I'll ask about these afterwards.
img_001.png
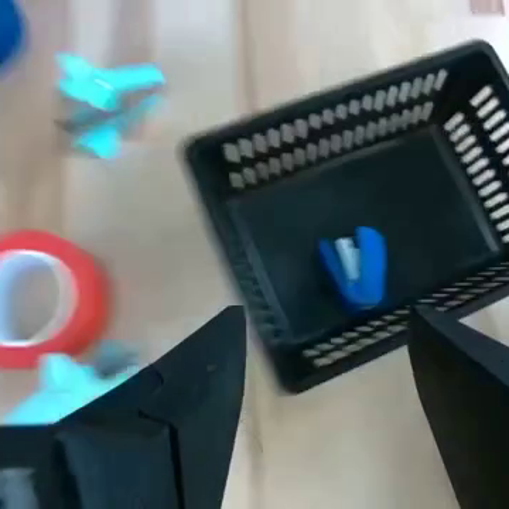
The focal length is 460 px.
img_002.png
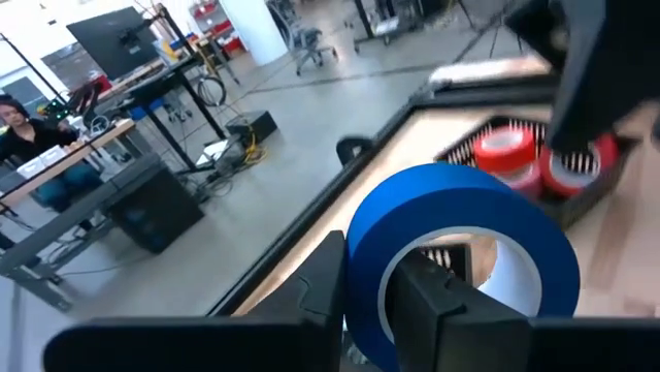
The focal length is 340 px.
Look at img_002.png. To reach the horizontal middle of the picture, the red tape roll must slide left.
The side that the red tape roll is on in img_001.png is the left.
